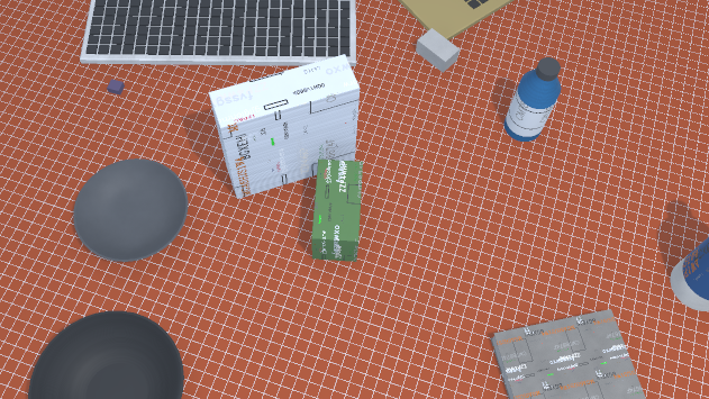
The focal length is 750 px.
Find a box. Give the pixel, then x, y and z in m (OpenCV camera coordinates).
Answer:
[337,210], at (-0.023, 0.015, 0.998)

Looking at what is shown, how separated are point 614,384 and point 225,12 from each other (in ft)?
2.613

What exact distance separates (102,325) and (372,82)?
1.772ft

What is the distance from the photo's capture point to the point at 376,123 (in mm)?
1146

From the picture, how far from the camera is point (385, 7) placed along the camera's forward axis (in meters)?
1.245

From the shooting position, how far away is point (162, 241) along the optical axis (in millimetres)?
1034

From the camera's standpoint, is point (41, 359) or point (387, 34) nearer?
point (41, 359)

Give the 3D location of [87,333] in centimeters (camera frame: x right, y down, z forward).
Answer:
(-34.3, 17.1, 95.3)

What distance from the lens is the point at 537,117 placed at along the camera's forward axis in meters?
1.079

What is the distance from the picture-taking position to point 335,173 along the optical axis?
1.022 m

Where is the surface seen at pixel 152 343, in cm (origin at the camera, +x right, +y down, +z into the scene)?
(-26.0, 18.5, 96.0)

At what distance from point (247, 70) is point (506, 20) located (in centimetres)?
43.0

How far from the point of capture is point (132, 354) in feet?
3.184

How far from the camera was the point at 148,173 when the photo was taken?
42.38 inches

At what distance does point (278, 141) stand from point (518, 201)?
36.5 centimetres

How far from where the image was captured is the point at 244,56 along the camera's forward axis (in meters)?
1.175

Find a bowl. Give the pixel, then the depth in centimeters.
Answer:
(106, 388), 95.3 centimeters
